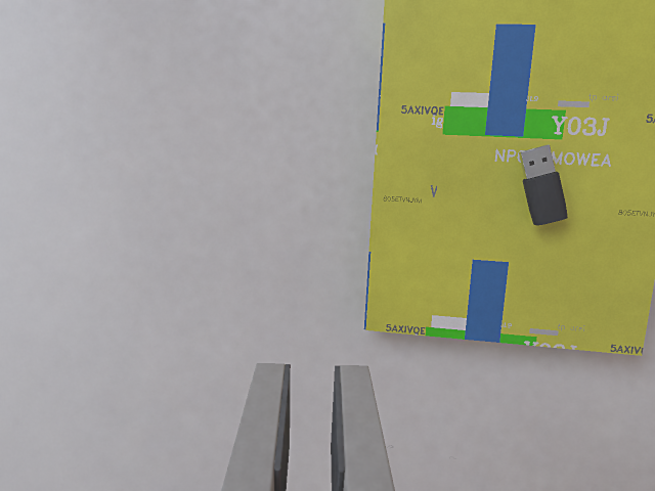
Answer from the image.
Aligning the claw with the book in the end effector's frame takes 0.069 meters to the right and 0.015 meters up.
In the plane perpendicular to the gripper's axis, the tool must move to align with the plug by 0.095 meters to the right and 0.013 meters up.
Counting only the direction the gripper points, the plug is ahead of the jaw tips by 0.119 meters.
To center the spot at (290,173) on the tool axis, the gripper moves 0.014 meters to the left and 0.007 meters up.
